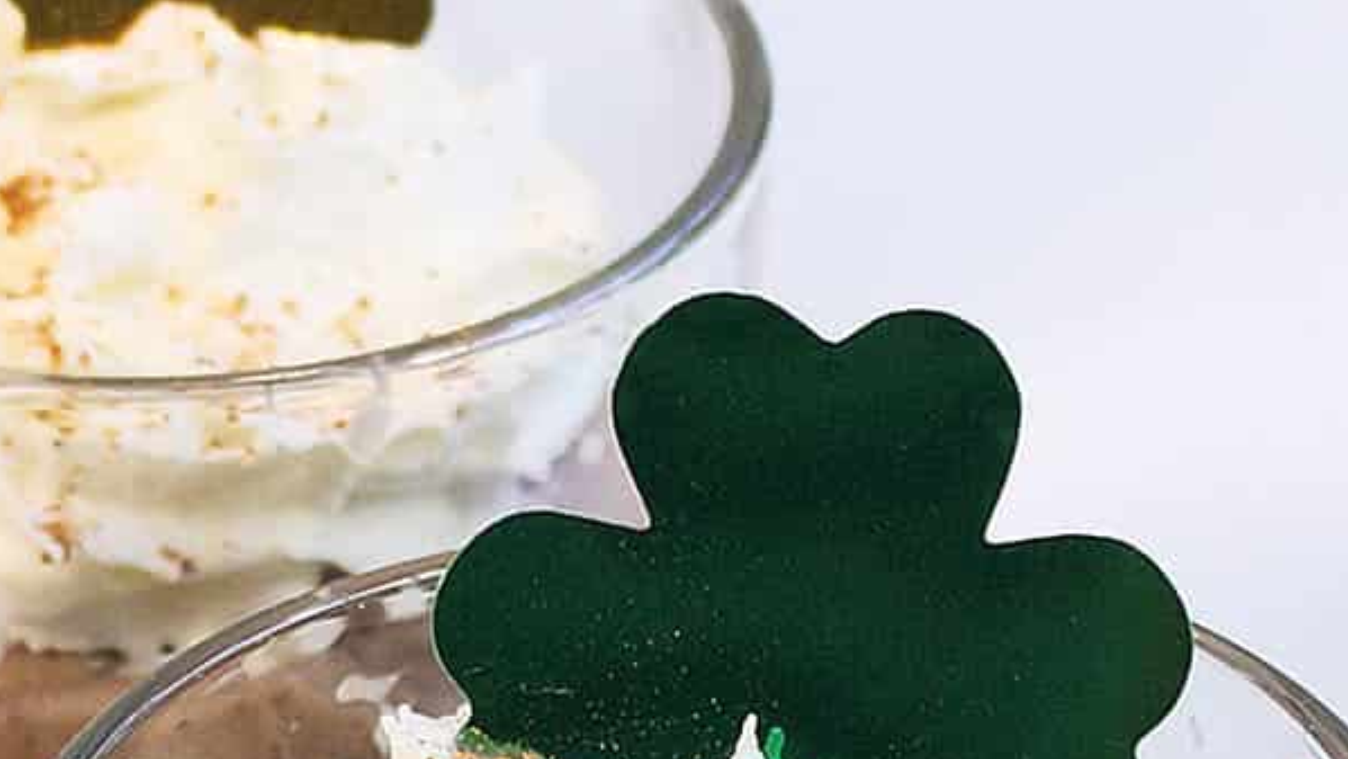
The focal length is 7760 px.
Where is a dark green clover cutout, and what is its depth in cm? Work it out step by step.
Position in the image: (833, 602)
Edges: (516, 514), (1157, 717)
Size in pixels = √((1157 − 516)² + (717 − 514)²) = 672 px
Physical size ≈ 3.7 cm
Depth = focal length × physical size / size in pixels = 7760 × 3.7 / 672 = 42.7 cm
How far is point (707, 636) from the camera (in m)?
0.430
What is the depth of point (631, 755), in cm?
43.3
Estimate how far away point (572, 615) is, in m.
0.431
